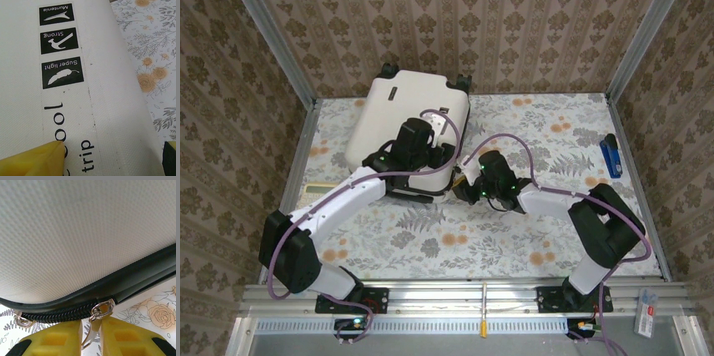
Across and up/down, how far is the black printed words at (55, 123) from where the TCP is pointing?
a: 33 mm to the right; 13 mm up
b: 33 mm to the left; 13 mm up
b: 33 mm to the left; 13 mm up
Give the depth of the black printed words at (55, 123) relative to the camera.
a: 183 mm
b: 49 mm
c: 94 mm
c: 94 mm
